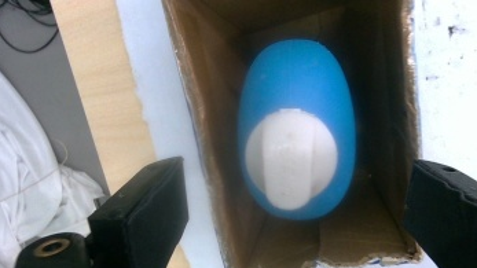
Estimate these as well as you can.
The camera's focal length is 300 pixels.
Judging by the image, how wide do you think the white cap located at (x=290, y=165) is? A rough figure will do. 3 centimetres
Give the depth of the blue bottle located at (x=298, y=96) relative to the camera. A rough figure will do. 12 centimetres
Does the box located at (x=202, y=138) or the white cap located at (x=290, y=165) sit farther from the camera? the box
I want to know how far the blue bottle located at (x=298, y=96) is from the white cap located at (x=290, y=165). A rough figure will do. 3 centimetres
